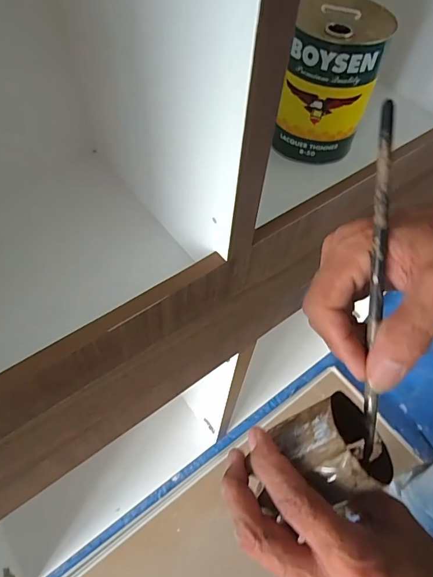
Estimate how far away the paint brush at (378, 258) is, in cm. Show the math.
Edges: (387, 99), (366, 459)
Real size parallel to the image plane: about 20.1 cm
Size in pixels = sqrt((387 - 366)^2 + (459 - 99)^2) = 361 px
Focal length: about 390 px
Distance from the camera = focal length * real size / size in pixels = 390 * 20.1 / 361 = 21.7 cm
